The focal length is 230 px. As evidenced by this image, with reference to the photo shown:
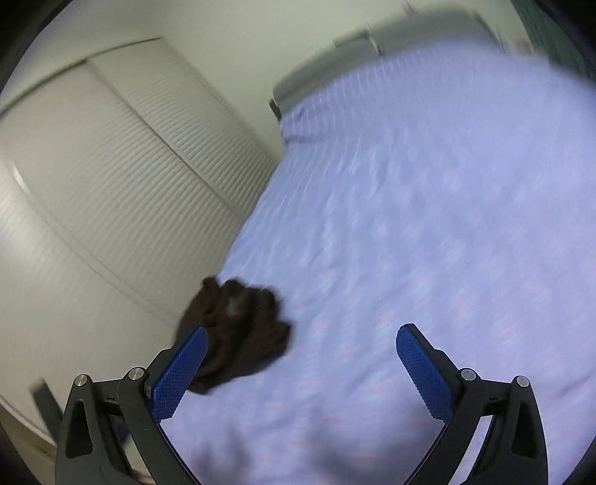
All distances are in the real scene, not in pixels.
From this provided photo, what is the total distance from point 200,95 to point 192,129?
0.48 metres

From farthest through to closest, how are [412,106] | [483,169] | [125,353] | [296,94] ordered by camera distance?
1. [296,94]
2. [125,353]
3. [412,106]
4. [483,169]

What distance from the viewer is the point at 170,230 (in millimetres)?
1176

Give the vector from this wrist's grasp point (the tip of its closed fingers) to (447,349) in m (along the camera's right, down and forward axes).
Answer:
(0.138, 0.051, 0.043)

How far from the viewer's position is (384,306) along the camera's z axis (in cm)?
24.7

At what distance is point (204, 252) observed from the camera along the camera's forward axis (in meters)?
1.34

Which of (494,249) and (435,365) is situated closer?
(435,365)

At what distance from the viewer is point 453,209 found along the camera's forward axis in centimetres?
25.5

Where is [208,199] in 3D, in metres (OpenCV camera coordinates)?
(-0.630, -0.389, 1.448)

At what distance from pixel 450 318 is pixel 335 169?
1.493ft

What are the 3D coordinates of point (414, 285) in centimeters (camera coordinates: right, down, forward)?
(13.0, 3.4, 23.7)

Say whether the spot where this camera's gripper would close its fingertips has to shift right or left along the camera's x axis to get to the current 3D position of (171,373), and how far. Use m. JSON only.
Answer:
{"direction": "left", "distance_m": 0.049}

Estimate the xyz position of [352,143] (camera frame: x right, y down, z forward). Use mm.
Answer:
(151, -328, 600)

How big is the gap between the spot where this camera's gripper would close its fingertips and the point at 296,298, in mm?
219

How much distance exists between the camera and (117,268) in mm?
865

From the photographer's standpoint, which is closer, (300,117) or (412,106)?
(412,106)

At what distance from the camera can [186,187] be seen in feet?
4.32

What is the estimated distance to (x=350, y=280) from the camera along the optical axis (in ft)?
1.00

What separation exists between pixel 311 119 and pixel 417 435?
1.19 m

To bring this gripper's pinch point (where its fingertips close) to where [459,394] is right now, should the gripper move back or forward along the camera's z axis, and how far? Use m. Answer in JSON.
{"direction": "back", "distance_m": 0.077}

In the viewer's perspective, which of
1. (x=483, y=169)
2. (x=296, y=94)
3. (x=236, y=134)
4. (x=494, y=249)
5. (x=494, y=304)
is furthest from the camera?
(x=236, y=134)

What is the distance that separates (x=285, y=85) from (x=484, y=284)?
1647mm

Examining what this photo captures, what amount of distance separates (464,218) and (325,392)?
27.0 centimetres

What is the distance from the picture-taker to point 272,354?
1.004ft

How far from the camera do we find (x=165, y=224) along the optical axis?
1154 millimetres

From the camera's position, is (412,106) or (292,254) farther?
(412,106)

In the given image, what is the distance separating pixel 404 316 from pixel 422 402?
0.316 feet
